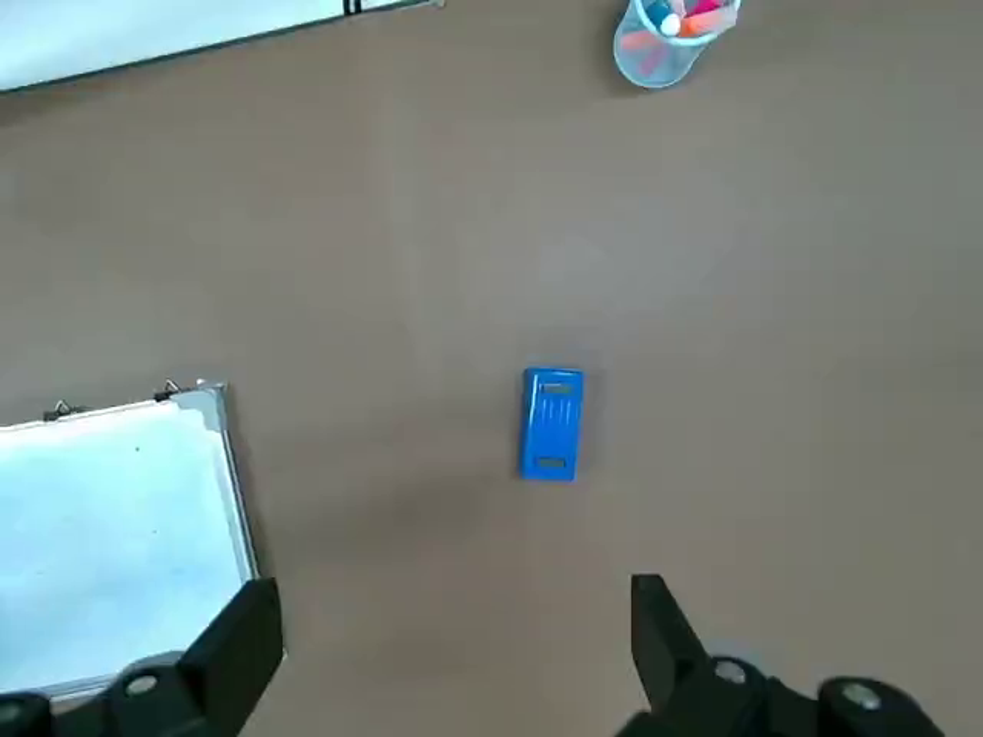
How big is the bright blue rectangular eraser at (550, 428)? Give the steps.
True span ≈ 10.7 cm
Endpoints: (548, 479), (554, 368)
Apparent span = √((554 - 548)² + (479 - 368)²) = 111 px
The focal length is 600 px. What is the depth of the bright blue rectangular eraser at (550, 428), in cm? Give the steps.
Depth = focal length · true span / apparent span = 600 · 10.7 / 111 = 57.8 cm
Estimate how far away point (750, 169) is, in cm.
58.1
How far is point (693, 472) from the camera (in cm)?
60.5
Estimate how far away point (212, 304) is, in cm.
60.3
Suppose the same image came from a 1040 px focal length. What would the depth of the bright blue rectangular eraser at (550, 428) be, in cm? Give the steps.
Depth = focal length · true span / apparent span = 1040 · 10.7 / 111 = 100.3 cm
